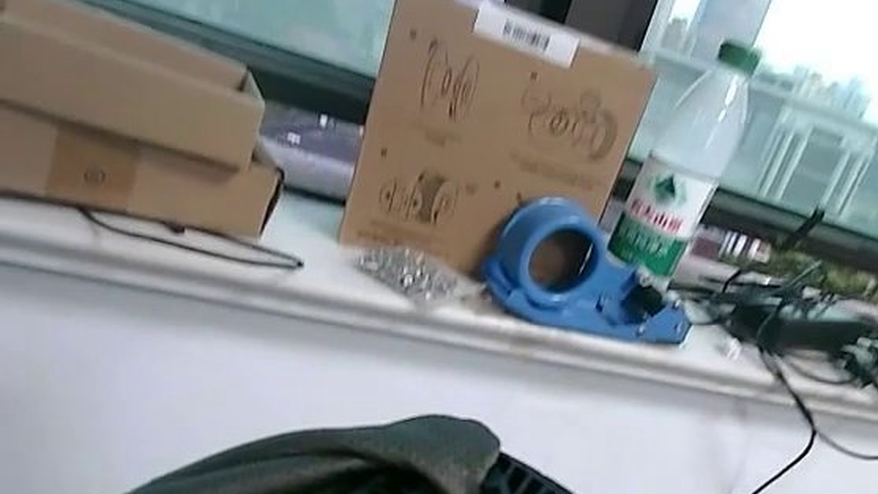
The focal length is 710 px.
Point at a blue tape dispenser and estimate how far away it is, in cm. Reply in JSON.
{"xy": [576, 272], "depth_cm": 58.0}
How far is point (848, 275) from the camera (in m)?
0.900
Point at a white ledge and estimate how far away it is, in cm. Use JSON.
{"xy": [240, 299], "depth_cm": 47.5}
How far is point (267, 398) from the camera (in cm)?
52.5
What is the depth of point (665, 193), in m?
0.592
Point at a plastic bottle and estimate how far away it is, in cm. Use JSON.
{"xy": [677, 168], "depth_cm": 58.3}
